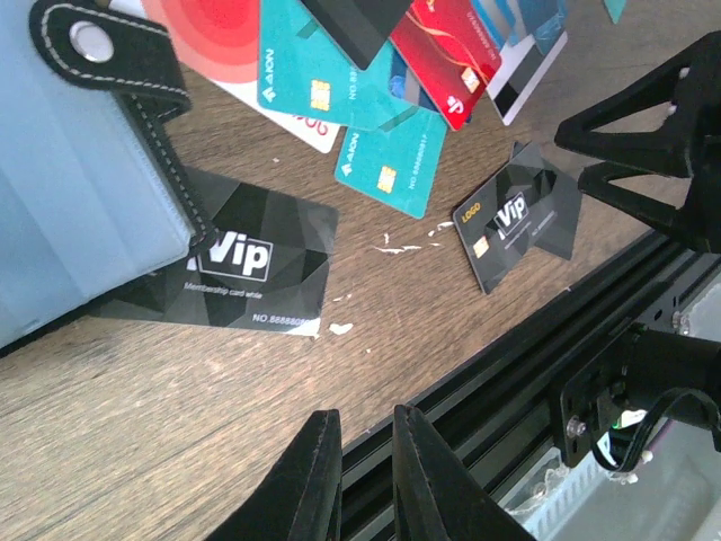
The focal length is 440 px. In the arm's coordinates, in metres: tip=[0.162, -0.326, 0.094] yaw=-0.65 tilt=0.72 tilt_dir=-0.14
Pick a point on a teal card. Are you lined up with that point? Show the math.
Teal card: pixel (389, 163)
Spot straight below the gripper: (225, 349)
Gap right in the picture ≈ 0.078 m
Gap up in the picture ≈ 0.073 m
Picture right, in the arm's axes = (cos(yaw), sin(yaw)) = (cos(-0.65), sin(-0.65)) = (0.796, -0.605)
Picture up, in the arm's axes = (-sin(yaw), cos(yaw)) = (0.605, 0.796)
Move = gap right × picture right + gap up × picture up = 0.078 × (0.796, -0.605) + 0.073 × (0.605, 0.796) = (0.106, 0.011) m
Goal = tip + move = (0.162, -0.326) + (0.106, 0.011) = (0.268, -0.315) m
Distance to move = √(0.106² + 0.011²) = 0.107 m
Lined up (within 0.02 m)? 0.107 ≥ 0.02, so no
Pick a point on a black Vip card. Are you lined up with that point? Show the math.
Black Vip card: pixel (261, 278)
Spot straight below the gripper: (225, 349)
Gap right in the picture ≈ 0.015 m
Gap up in the picture ≈ 0.025 m
Picture right, in the arm's axes = (cos(yaw), sin(yaw)) = (cos(-0.65), sin(-0.65)) = (0.796, -0.605)
Picture up, in the arm's axes = (-sin(yaw), cos(yaw)) = (0.605, 0.796)
Move = gap right × picture right + gap up × picture up = 0.015 × (0.796, -0.605) + 0.025 × (0.605, 0.796) = (0.027, 0.011) m
Goal = tip + move = (0.162, -0.326) + (0.027, 0.011) = (0.189, -0.315) m
Distance to move = √(0.027² + 0.011²) = 0.029 m
Lined up (within 0.02 m)? 0.029 ≥ 0.02, so no
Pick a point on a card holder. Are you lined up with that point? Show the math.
Card holder: pixel (104, 209)
Spot straight below the gripper: (225, 349)
Gap right in the picture ≈ -0.038 m
Gap up in the picture ≈ 0.050 m
Picture right, in the arm's axes = (cos(yaw), sin(yaw)) = (cos(-0.65), sin(-0.65)) = (0.796, -0.605)
Picture up, in the arm's axes = (-sin(yaw), cos(yaw)) = (0.605, 0.796)
Move = gap right × picture right + gap up × picture up = -0.038 × (0.796, -0.605) + 0.050 × (0.605, 0.796) = (0.000, 0.063) m
Goal = tip + move = (0.162, -0.326) + (0.000, 0.063) = (0.162, -0.263) m
Distance to move = √(0.000² + 0.063²) = 0.063 m
Lined up (within 0.02 m)? 0.063 ≥ 0.02, so no
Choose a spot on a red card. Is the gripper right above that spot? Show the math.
Red card: pixel (442, 40)
Spot straight below the gripper: (225, 349)
Gap right in the picture ≈ 0.108 m
Gap up in the picture ≈ 0.132 m
Picture right, in the arm's axes = (cos(yaw), sin(yaw)) = (cos(-0.65), sin(-0.65)) = (0.796, -0.605)
Picture up, in the arm's axes = (-sin(yaw), cos(yaw)) = (0.605, 0.796)
Move = gap right × picture right + gap up × picture up = 0.108 × (0.796, -0.605) + 0.132 × (0.605, 0.796) = (0.166, 0.040) m
Goal = tip + move = (0.162, -0.326) + (0.166, 0.040) = (0.328, -0.286) m
Distance to move = √(0.166² + 0.040²) = 0.171 m
Lined up (within 0.02 m)? 0.171 ≥ 0.02, so no
